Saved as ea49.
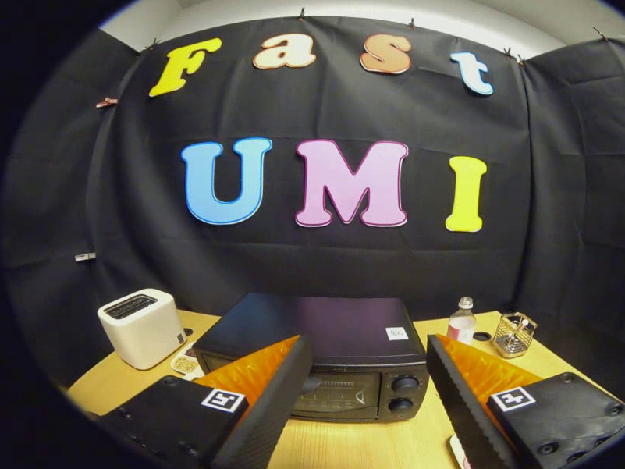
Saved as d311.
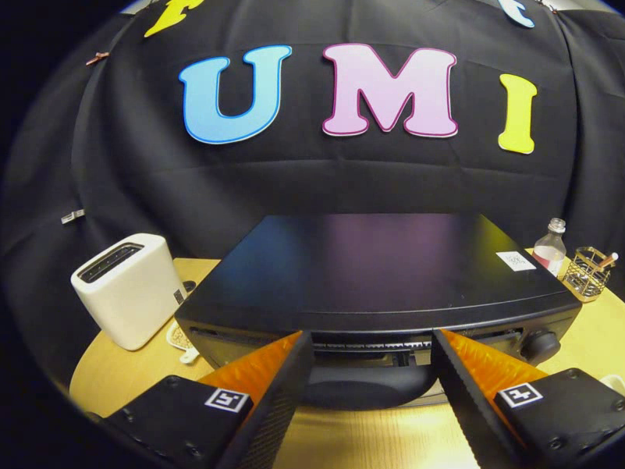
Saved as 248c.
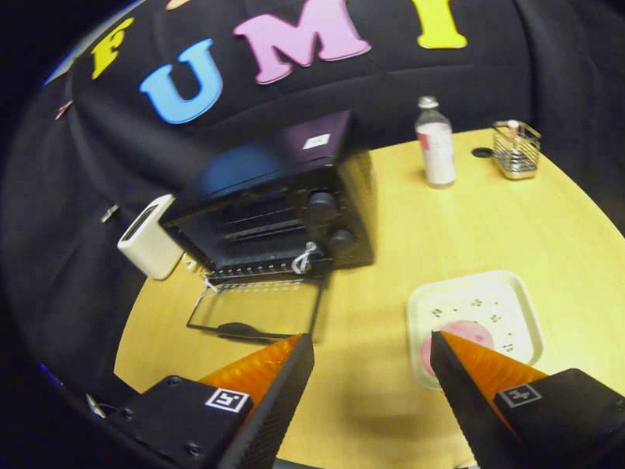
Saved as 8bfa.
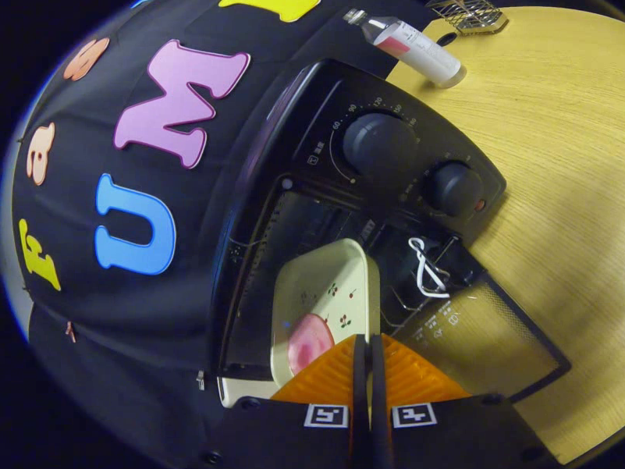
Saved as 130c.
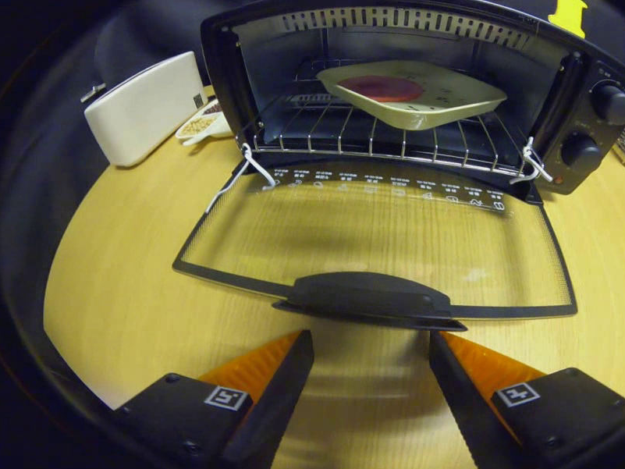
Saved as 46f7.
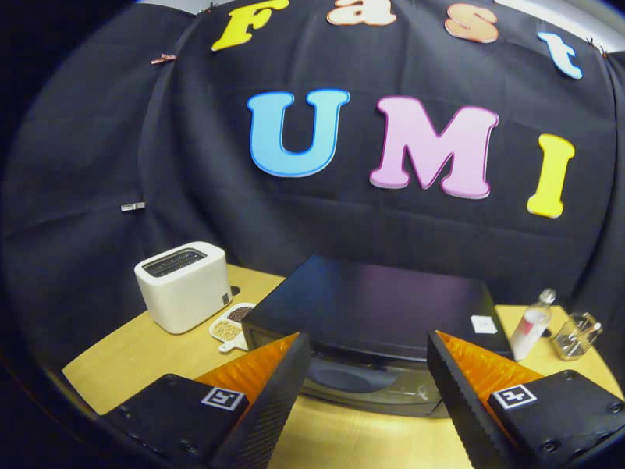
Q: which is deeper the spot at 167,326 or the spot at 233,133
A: the spot at 233,133
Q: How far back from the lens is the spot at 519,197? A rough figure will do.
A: 61 centimeters
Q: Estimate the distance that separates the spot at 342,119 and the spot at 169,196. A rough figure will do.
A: 71 centimeters
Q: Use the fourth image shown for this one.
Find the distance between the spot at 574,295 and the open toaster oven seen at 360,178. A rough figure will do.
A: 19 centimeters
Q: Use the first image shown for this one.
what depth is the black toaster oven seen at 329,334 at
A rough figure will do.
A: 34 centimeters
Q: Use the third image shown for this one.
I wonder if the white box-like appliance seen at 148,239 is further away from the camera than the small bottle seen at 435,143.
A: yes
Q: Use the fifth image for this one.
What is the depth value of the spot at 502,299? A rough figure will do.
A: 14 centimeters
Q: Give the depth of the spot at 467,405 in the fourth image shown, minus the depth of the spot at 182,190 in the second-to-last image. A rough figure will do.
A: -22 centimeters
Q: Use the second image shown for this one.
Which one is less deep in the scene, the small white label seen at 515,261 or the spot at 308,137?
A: the small white label seen at 515,261
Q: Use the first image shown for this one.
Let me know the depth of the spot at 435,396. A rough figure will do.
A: 35 centimeters
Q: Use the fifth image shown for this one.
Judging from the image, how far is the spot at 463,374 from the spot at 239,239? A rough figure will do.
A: 20 centimeters
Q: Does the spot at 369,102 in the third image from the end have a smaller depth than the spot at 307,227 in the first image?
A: yes
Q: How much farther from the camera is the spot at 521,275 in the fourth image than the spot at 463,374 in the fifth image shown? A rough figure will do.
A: 8 centimeters
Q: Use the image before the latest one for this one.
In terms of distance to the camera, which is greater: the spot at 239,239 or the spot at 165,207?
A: the spot at 165,207
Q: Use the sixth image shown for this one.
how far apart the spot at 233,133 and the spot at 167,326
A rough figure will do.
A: 73 centimeters
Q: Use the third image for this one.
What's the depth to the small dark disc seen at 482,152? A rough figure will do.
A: 48 centimeters
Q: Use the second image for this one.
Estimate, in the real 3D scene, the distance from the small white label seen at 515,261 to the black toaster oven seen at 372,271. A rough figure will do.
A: 14 centimeters
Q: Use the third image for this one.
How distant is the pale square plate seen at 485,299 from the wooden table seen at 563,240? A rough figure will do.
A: 18 centimeters
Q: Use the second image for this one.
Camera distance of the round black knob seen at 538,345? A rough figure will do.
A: 12 centimeters
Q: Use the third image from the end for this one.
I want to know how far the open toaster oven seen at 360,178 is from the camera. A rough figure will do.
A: 13 centimeters
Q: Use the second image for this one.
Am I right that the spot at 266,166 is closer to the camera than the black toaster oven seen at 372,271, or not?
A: no
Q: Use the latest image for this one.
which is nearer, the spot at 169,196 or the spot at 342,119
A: the spot at 342,119
